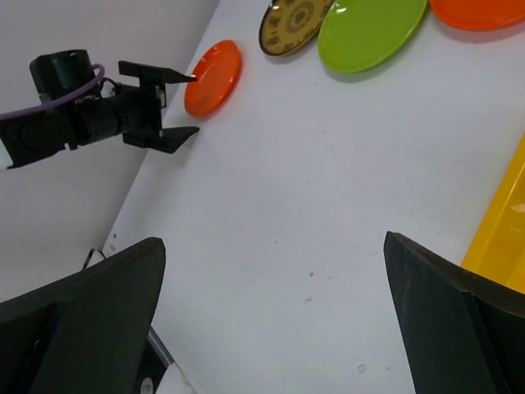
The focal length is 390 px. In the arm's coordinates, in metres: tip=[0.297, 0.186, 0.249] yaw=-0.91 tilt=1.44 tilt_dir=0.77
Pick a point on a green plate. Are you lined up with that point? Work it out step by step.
Green plate: at (375, 16)
Spot straight below the gripper: (467, 326)
Gap right in the image ≈ -0.013 m
Gap up in the image ≈ 0.358 m
Image right, in the arm's axes = (cos(yaw), sin(yaw)) = (cos(-0.91), sin(-0.91)) = (0.614, -0.790)
Image up, in the arm's axes = (-sin(yaw), cos(yaw)) = (0.790, 0.614)
Move = gap right × image right + gap up × image up = -0.013 × (0.614, -0.790) + 0.358 × (0.790, 0.614) = (0.275, 0.230) m
Goal = tip + move = (0.297, 0.186) + (0.275, 0.230) = (0.572, 0.416) m
Distance to move = √(0.275² + 0.230²) = 0.359 m
Lined up (within 0.02 m)? 0.359 ≥ 0.02, so no
